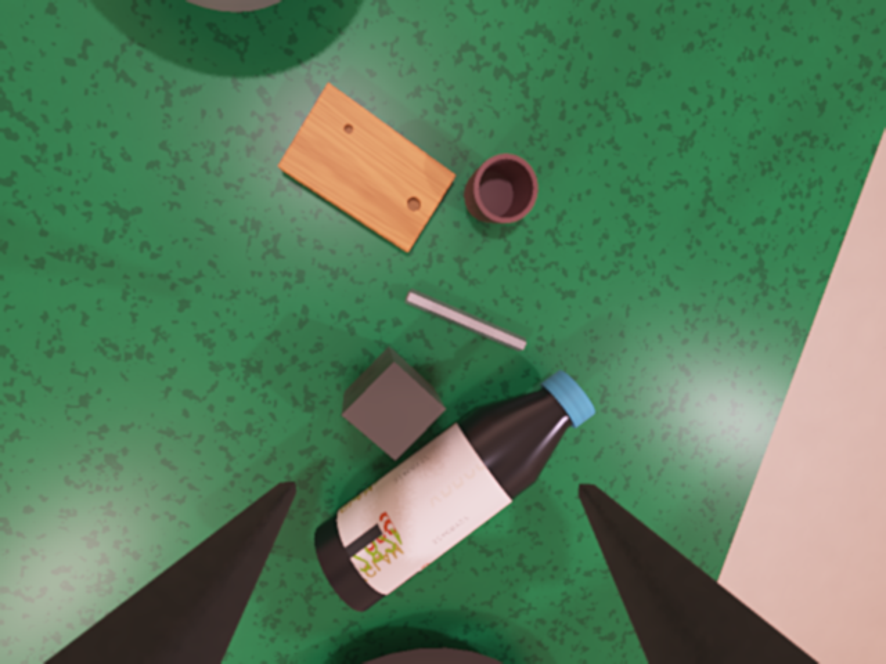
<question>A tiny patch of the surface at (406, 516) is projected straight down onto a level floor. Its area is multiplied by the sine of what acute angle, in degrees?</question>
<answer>58 deg</answer>
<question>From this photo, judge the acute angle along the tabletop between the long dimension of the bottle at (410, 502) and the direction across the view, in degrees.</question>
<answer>35 deg</answer>
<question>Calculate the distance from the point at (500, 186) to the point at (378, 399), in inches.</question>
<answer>5 inches</answer>
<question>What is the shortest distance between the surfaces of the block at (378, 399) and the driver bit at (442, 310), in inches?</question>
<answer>1 inch</answer>
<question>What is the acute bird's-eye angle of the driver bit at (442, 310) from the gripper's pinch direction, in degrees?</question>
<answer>24 deg</answer>
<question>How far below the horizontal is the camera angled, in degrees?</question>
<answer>75 deg</answer>
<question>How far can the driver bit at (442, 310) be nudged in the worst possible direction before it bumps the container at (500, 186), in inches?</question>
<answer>2 inches</answer>
